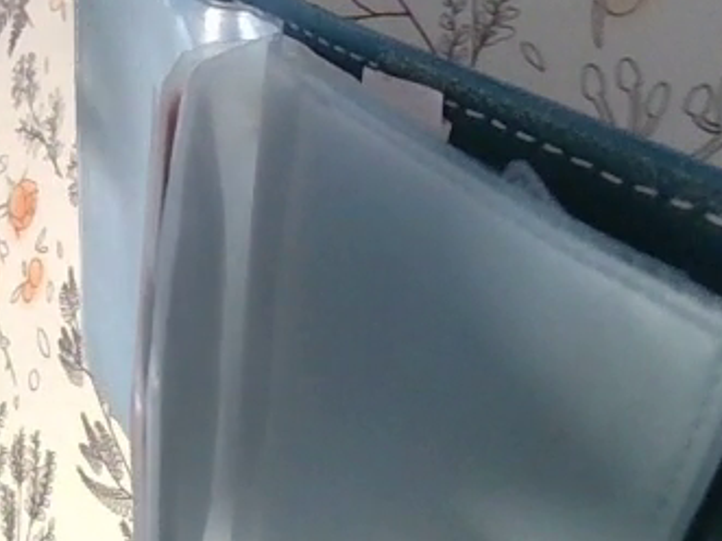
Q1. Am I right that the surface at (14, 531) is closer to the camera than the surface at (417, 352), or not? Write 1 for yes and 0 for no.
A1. 0

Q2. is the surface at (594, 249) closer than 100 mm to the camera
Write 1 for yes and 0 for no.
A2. 1

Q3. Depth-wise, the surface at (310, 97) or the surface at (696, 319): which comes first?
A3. the surface at (696, 319)

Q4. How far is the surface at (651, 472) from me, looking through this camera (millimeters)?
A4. 79 mm

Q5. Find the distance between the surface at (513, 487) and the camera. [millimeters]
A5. 86 mm

